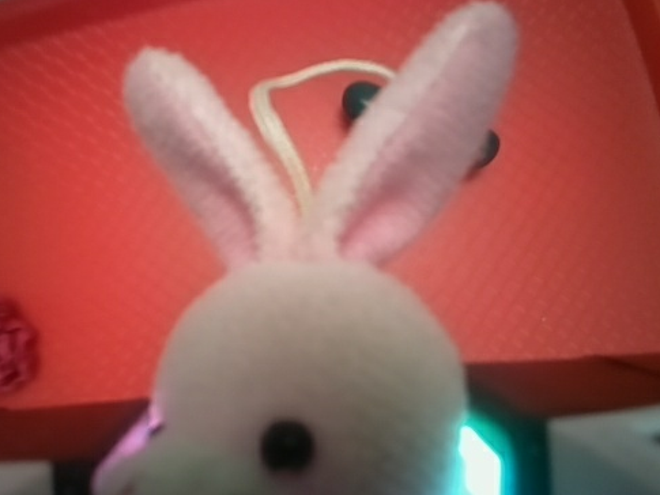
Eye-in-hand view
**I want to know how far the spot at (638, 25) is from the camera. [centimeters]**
Approx. 23.4 cm

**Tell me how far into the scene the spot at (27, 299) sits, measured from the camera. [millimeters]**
Approx. 213 mm

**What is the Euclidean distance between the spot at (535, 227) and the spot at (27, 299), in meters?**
Approx. 0.258 m

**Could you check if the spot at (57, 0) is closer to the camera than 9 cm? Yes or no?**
No

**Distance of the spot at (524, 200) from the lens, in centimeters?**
Approx. 22.7 cm

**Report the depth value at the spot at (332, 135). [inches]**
Approx. 8.9 in

